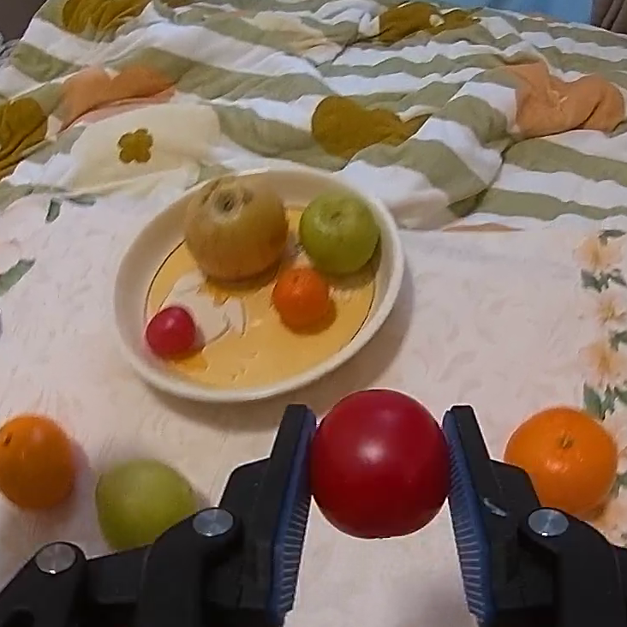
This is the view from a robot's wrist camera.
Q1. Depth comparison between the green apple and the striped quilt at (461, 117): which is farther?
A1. the striped quilt

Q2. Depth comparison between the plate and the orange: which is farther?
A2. the plate

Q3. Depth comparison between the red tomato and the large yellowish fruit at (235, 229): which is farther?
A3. the large yellowish fruit

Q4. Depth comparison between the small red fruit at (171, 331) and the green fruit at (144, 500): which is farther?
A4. the small red fruit

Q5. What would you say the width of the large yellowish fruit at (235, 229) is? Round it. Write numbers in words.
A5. three inches

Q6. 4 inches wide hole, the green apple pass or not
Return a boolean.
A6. true

